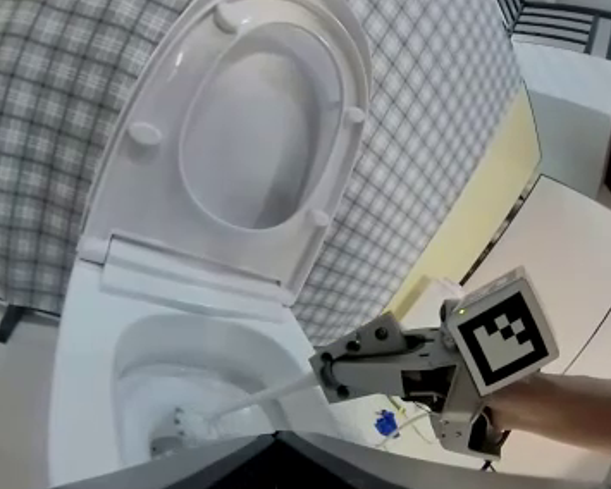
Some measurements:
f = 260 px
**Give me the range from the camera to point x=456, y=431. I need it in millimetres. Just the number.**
177

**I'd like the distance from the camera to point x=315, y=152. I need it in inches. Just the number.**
18.4

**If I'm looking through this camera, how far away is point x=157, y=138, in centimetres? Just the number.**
28.2

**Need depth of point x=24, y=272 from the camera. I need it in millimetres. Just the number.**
435

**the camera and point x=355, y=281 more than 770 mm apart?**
Yes.

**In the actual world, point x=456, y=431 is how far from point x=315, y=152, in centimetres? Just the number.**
44.6

